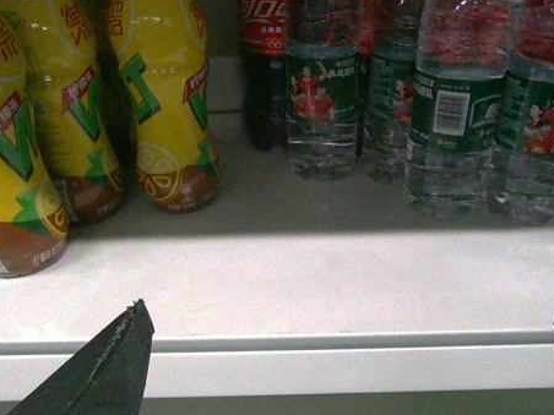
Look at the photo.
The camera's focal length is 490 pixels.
How much up-down offset separates the bottle @ <324, 4> from the TCP's approach line in the tool frame (inches)?
=> Up 0.8 in
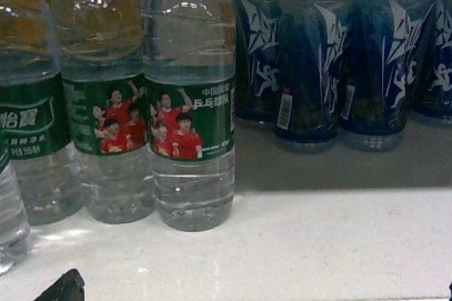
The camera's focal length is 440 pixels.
How much up-down offset separates the bottle @ <188, 11> from the TCP's approach line in the tool frame (inches)?
=> Up 0.9 in
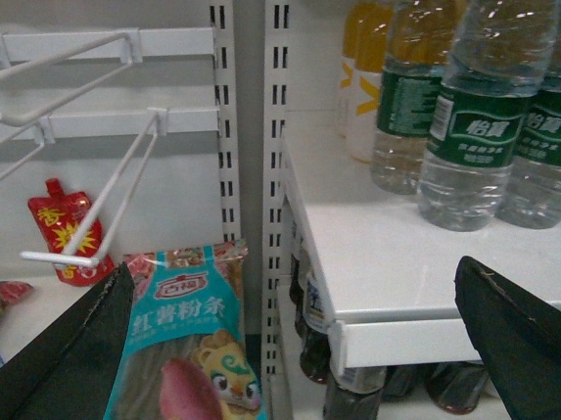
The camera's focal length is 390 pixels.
How much up-down offset separates the bottle @ <498, 58> from the TCP's approach line in the tool frame (inches)?
=> Up 0.7 in
